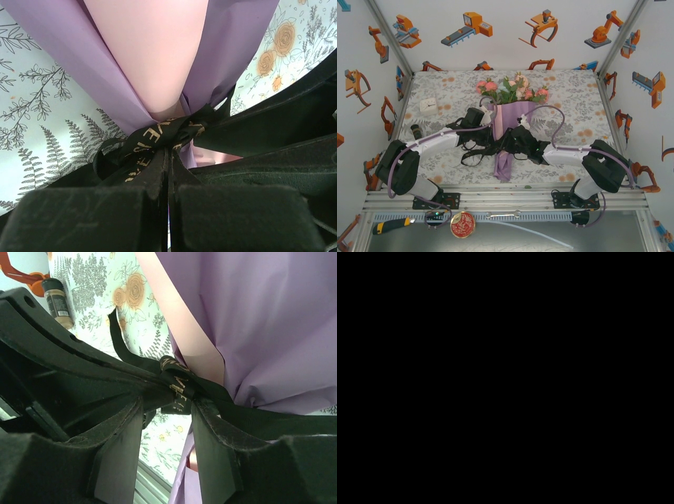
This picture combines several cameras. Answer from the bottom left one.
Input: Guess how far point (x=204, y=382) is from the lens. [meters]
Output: 0.142m
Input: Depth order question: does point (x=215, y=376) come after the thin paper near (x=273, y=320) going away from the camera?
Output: yes
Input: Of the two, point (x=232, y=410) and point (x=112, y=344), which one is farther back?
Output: point (x=112, y=344)
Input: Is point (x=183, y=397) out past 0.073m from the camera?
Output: yes
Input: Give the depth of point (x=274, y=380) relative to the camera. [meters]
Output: 0.116m
